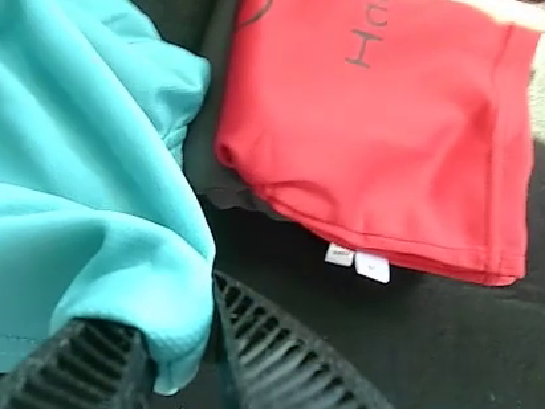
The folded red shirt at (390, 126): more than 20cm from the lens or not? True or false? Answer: true
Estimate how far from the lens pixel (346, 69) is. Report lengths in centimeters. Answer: around 27cm
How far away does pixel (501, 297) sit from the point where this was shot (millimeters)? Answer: around 364mm
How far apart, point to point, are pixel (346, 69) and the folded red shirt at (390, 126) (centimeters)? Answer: around 3cm
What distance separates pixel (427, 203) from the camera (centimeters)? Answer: around 28cm
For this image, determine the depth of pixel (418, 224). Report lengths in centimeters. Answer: around 27cm
